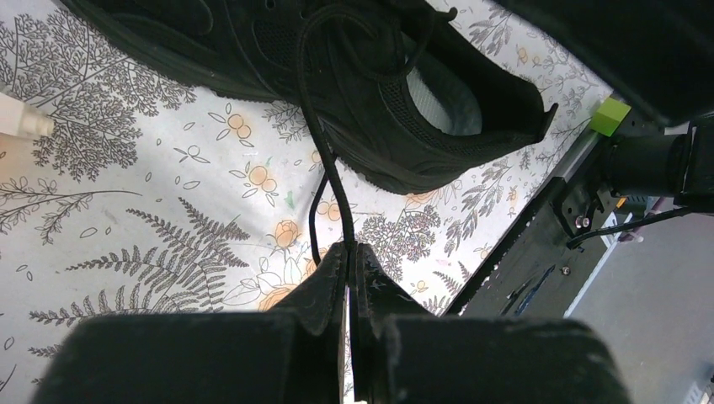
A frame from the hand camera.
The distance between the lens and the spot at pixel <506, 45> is 0.326 meters.
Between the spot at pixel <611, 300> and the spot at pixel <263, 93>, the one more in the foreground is the spot at pixel <263, 93>.
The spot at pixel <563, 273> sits 0.382 meters from the camera.
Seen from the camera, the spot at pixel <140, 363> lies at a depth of 0.030 meters.
